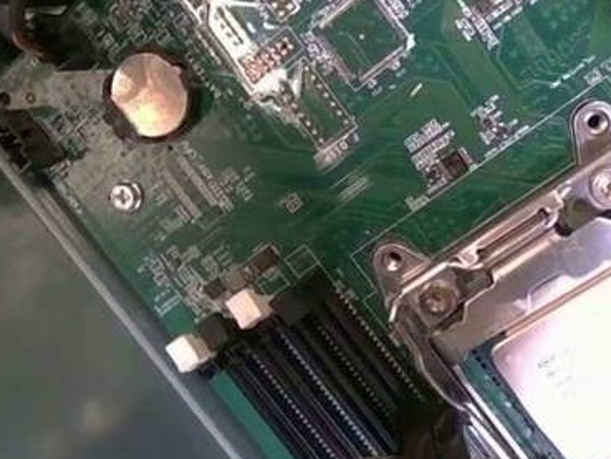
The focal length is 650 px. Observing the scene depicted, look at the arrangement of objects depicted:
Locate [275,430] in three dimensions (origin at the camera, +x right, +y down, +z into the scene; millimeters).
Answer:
(-8, 53, 176)

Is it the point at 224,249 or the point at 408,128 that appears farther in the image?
the point at 224,249

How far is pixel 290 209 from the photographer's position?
0.534ft

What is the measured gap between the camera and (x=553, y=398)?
14.7 centimetres

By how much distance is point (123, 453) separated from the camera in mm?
158

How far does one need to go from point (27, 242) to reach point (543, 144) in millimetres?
127

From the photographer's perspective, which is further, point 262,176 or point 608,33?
point 262,176

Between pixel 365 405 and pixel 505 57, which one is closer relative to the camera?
pixel 505 57

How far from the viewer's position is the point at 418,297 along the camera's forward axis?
0.504 ft

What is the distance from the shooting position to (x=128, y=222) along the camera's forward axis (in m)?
0.177

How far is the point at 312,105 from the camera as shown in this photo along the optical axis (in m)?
0.154

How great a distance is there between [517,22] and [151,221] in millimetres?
103

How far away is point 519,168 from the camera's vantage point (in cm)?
14.4

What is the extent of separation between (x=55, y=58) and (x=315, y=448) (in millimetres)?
116

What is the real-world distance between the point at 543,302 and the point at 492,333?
14 mm

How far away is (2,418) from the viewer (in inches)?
5.87

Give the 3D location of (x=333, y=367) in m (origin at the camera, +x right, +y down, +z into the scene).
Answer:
(0.007, 0.035, 0.166)

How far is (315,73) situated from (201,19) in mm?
31

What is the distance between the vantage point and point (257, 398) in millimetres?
175

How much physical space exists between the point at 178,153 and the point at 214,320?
44 millimetres

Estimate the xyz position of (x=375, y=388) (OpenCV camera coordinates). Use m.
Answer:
(0.018, 0.040, 0.165)
